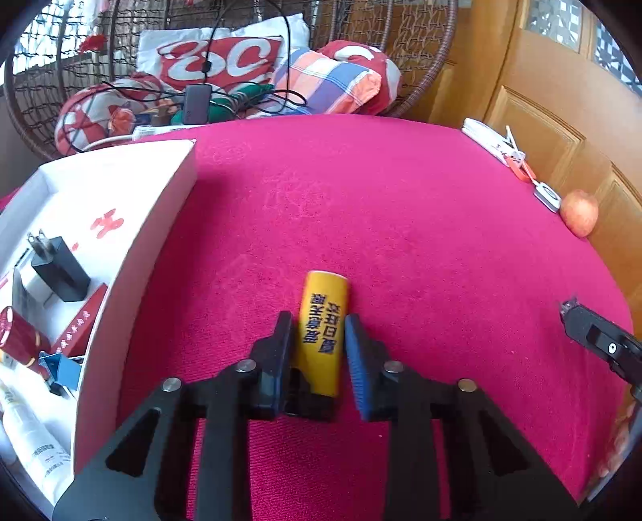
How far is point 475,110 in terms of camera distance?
0.434 metres

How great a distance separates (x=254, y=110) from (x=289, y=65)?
170mm

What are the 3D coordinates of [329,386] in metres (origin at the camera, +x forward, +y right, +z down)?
(0.099, 0.005, 0.054)

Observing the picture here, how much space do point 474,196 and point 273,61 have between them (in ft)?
2.248

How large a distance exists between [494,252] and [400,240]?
0.102 meters

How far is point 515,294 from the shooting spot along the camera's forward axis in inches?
6.23

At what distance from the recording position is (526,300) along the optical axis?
15.5cm

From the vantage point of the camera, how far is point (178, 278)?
134 mm

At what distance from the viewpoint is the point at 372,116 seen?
0.365m

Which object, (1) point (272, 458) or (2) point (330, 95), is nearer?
(1) point (272, 458)

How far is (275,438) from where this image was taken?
0.295 feet

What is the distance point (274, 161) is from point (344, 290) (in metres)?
0.161

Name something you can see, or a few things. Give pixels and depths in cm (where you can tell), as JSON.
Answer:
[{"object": "blue clip", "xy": [60, 366]}, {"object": "yellow tube", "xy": [323, 332], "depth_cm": 11.2}, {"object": "magenta cloth", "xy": [361, 200], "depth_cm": 20.3}, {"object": "white box", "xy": [120, 224], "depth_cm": 15.1}, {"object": "white tube", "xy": [32, 441]}, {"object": "red can", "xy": [18, 336]}]

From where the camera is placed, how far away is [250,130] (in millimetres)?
275

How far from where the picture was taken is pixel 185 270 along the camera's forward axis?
139 millimetres

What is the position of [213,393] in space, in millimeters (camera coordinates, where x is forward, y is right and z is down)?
(63, -32, 40)

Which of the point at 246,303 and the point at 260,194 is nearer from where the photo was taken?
the point at 246,303

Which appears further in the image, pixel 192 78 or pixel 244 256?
pixel 192 78
